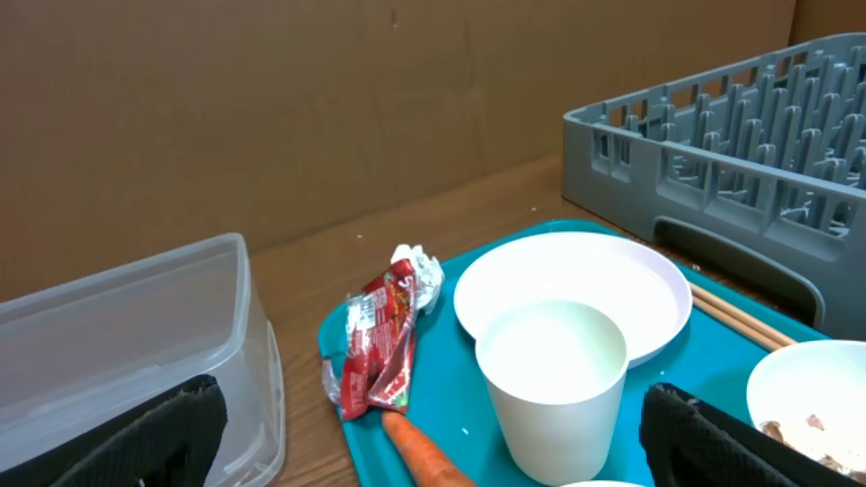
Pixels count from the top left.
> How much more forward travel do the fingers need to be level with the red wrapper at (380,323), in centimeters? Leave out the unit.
22.9
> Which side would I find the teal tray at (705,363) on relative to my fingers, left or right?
right
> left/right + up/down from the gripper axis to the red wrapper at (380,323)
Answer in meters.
left: 0.044, then down: 0.149
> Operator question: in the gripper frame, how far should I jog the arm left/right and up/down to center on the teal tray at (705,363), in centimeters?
right: 18.9, then down: 13.5
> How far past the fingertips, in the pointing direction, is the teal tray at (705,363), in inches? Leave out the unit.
6.5
